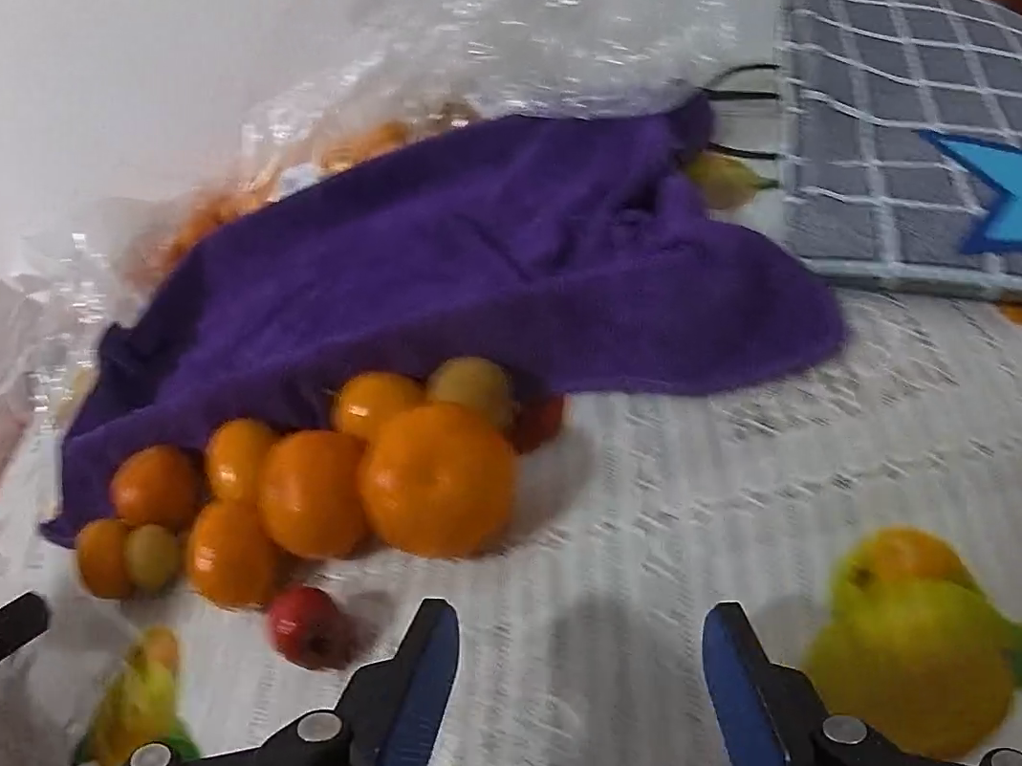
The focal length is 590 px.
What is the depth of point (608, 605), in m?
0.148
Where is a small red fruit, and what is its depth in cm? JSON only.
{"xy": [309, 631], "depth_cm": 14.4}
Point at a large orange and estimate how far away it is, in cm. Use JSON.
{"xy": [436, 475], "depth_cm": 14.8}
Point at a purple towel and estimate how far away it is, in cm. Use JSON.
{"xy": [558, 251], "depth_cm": 24.0}
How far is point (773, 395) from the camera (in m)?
0.176
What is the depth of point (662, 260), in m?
0.168
